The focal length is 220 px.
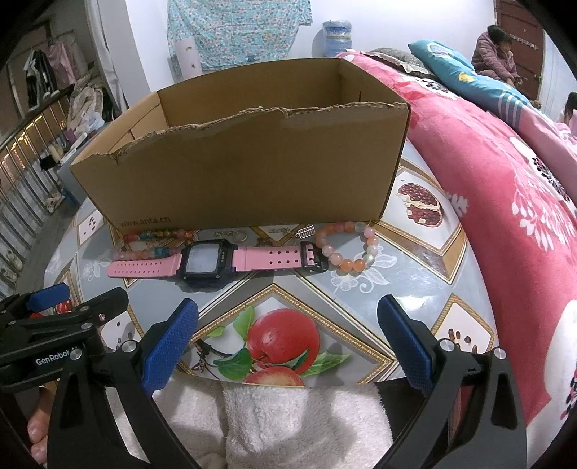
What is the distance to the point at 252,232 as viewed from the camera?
206mm

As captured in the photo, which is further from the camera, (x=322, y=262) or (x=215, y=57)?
(x=215, y=57)

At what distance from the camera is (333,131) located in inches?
4.93

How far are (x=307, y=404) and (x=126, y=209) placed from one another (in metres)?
0.240

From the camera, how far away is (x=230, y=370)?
0.139m

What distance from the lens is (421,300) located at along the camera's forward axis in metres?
0.148

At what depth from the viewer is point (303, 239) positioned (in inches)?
7.69

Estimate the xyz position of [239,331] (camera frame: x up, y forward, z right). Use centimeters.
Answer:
(-6.9, 15.2, -3.5)

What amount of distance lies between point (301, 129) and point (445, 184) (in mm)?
269

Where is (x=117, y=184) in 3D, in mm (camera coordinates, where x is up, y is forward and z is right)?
(49, 154, -154)

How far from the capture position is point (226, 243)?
18.3 centimetres

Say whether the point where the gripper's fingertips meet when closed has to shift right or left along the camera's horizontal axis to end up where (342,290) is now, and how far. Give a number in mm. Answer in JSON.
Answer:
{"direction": "right", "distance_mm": 42}

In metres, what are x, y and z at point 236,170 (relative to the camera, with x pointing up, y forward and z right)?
(0.049, 0.152, -0.036)

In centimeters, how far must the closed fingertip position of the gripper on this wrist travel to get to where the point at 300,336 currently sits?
3.8

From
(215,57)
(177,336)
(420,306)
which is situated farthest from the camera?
(215,57)

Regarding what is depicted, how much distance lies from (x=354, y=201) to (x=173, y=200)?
0.157 m

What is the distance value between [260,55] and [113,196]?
2.175m

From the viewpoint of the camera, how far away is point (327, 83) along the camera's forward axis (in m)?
0.291

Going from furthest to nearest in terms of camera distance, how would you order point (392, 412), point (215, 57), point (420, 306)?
1. point (215, 57)
2. point (420, 306)
3. point (392, 412)

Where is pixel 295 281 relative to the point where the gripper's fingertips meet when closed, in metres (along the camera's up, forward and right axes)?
(0.003, 0.043, 0.006)

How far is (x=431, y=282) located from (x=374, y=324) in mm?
64

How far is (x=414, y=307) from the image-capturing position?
146 millimetres

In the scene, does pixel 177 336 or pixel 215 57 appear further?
pixel 215 57

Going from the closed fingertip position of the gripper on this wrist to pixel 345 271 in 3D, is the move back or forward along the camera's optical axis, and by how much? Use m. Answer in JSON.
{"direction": "forward", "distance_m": 0.043}

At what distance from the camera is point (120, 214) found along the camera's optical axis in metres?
0.190

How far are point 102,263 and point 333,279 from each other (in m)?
0.264

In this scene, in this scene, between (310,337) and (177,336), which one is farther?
(310,337)
